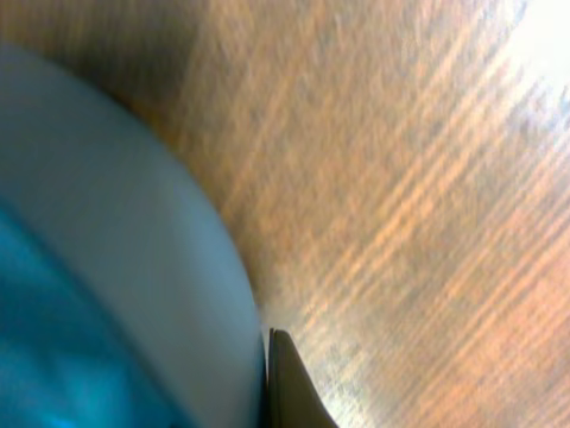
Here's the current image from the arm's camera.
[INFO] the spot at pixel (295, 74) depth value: 9 cm
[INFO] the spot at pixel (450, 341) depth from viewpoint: 11 cm
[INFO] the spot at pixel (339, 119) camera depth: 9 cm
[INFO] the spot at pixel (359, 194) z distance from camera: 10 cm
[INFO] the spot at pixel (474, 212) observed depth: 9 cm
